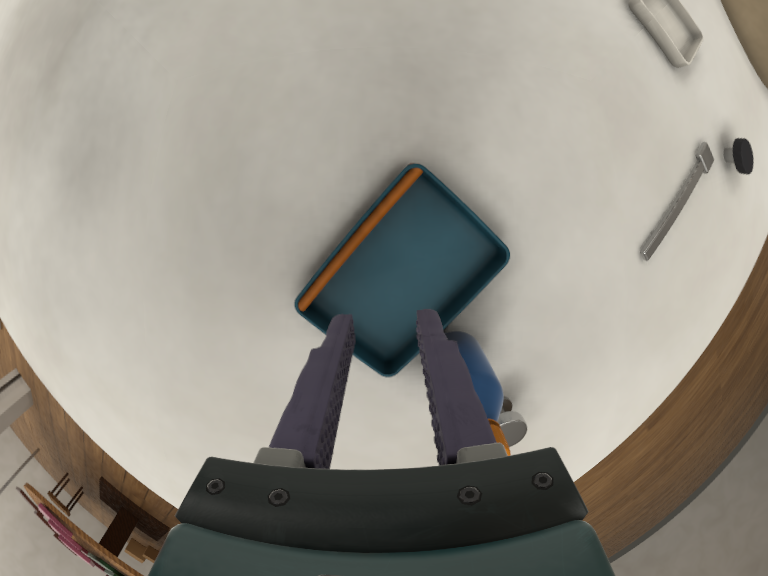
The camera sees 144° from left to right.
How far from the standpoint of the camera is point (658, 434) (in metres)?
1.38

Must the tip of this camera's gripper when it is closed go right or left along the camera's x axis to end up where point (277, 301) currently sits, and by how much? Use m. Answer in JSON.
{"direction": "left", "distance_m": 0.091}

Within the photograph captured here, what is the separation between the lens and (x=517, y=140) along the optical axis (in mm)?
204

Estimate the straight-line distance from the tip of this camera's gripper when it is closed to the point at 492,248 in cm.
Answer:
11.6

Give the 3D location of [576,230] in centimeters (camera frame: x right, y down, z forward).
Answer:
(16.5, -4.9, 22.4)

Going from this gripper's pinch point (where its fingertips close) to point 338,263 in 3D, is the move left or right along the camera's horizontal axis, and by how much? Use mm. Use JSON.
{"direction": "left", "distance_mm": 33}

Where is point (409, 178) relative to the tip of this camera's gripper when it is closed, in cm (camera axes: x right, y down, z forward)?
(1.6, -9.3, 2.7)

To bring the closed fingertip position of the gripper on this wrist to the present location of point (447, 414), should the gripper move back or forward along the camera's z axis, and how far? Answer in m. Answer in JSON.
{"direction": "back", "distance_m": 0.082}

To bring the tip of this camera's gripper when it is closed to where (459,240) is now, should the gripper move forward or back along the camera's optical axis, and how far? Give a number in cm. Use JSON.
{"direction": "forward", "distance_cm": 6.0}

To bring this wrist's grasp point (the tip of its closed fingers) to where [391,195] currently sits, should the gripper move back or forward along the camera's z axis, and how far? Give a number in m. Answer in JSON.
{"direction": "forward", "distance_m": 0.031}

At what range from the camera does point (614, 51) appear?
0.547 ft

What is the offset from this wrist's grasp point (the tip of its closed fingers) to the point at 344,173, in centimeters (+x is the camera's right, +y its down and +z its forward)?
(-3.0, -10.6, 4.9)

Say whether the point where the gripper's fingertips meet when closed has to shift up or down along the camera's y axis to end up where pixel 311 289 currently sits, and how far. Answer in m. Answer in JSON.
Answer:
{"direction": "up", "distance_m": 0.020}

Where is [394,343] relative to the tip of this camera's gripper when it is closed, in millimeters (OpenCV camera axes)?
(8, 26, 88)

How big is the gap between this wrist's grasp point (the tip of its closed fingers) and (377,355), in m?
0.10

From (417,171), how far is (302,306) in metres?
0.13

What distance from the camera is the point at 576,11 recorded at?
0.515 ft

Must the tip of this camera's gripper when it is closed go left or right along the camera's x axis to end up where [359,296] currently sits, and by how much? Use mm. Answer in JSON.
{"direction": "left", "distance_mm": 20}
